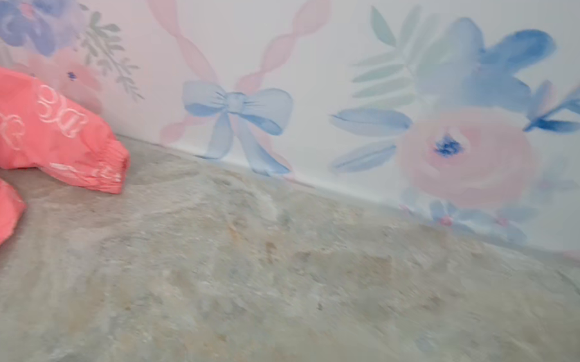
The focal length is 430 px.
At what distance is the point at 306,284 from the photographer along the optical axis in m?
0.465

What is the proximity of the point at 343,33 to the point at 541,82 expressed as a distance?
20.0 centimetres

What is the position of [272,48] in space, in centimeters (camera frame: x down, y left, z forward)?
(-14.6, 2.4, 51.1)

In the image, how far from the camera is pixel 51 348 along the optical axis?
1.133 ft

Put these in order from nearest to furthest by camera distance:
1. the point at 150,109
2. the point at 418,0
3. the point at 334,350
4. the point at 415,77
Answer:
the point at 334,350
the point at 418,0
the point at 415,77
the point at 150,109

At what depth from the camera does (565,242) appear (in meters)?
0.609

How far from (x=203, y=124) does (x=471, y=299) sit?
35.7cm

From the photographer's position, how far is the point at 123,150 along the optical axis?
44.7 centimetres

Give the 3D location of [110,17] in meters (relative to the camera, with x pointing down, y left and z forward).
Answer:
(-0.195, 0.227, 0.505)

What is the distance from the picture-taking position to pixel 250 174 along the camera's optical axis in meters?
0.578

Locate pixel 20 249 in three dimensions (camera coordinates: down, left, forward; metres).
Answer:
(0.069, 0.282, 0.406)

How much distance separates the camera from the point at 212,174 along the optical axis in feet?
1.823

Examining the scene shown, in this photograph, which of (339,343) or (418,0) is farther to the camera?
(418,0)

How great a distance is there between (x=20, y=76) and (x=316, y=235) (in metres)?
0.375

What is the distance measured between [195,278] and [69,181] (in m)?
0.193

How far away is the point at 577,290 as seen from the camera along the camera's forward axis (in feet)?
1.805

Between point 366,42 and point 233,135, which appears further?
point 233,135

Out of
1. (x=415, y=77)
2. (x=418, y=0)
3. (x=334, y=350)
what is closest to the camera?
(x=334, y=350)

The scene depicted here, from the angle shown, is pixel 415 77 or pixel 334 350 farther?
pixel 415 77

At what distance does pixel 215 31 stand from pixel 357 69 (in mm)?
169

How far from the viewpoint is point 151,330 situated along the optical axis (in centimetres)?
38.2

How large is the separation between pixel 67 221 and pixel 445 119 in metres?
0.440

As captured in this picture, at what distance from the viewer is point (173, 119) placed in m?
0.578
